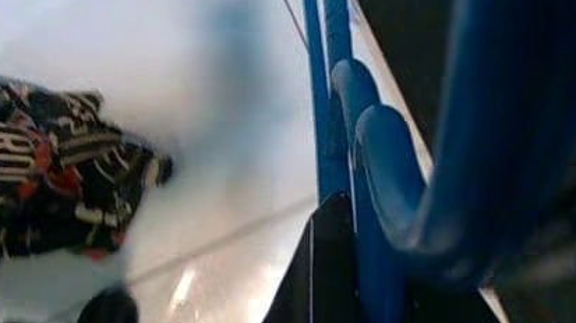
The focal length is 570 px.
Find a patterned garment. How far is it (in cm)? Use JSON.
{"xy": [6, 167], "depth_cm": 47.5}
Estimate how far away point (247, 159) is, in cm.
71.4
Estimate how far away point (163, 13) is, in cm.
72.5
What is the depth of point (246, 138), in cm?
71.7
